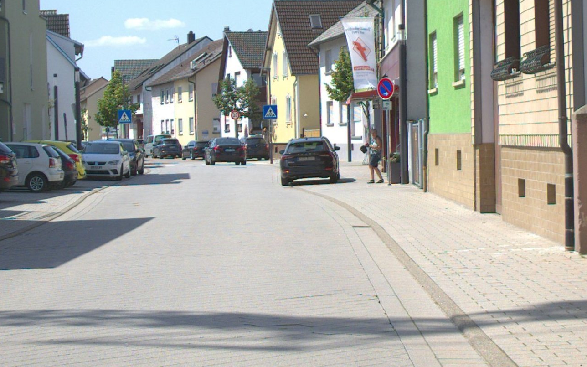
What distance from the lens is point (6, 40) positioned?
181ft

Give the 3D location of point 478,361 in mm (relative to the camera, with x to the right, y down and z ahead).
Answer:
(1227, 1178, 10420)

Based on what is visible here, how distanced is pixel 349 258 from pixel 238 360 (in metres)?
8.92

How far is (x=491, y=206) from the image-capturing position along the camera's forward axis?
28465 mm

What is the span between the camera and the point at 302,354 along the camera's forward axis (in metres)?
10.6

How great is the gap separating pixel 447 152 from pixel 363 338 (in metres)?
24.4

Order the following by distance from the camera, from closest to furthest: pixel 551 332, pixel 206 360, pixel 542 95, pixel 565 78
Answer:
pixel 206 360 < pixel 551 332 < pixel 565 78 < pixel 542 95

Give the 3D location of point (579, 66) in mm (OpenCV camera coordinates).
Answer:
(3395, -1379, 18616)

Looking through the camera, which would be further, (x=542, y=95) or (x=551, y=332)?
(x=542, y=95)

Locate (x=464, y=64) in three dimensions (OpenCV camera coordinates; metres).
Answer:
(3.54, -2.44, 32.46)

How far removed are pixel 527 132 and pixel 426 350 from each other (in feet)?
42.2

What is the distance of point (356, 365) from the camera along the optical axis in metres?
10.2

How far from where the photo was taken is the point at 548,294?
14038 millimetres

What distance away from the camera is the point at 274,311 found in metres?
13.4

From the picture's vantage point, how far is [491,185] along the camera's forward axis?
28.4 metres

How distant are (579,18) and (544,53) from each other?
2002mm

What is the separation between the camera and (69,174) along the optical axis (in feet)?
149

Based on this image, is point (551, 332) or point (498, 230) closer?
point (551, 332)

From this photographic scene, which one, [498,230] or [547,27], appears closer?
[547,27]

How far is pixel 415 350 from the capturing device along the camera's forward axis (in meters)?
10.8

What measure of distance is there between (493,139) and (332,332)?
54.4ft

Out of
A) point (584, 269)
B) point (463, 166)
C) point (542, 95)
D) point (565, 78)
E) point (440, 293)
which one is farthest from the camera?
point (463, 166)

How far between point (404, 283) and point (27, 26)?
45.5 metres
